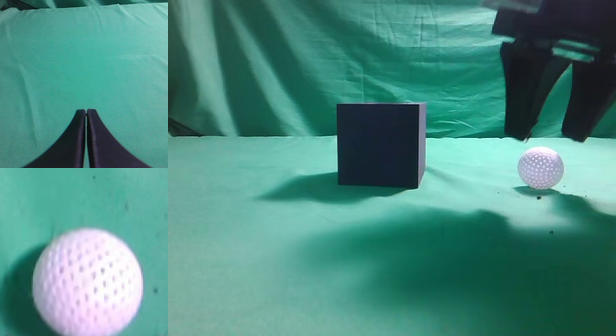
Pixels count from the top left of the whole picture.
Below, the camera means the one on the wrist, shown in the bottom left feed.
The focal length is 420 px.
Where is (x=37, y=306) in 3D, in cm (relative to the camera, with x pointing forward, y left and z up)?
(15.8, 1.7, -2.0)

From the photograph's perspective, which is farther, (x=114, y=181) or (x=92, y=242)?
(x=114, y=181)

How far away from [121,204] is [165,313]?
49 mm

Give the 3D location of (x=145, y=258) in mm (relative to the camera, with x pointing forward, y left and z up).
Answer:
(181, -26, -3)

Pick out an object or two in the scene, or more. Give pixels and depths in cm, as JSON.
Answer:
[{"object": "ball", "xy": [87, 282], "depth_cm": 14.5}]

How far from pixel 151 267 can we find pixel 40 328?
5.4cm

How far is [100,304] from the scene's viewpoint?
14.6cm

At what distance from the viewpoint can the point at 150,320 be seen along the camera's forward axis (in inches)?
7.21

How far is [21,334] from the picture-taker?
0.597 feet

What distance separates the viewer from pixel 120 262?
0.150 metres

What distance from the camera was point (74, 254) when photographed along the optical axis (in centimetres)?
14.8

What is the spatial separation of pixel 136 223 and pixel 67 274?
4.8 cm

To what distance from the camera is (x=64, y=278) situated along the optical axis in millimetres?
146

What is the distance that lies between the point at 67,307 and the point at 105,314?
13 millimetres

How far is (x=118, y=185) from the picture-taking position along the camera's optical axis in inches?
7.04

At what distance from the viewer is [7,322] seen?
18.2cm

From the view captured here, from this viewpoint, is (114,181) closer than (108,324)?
No
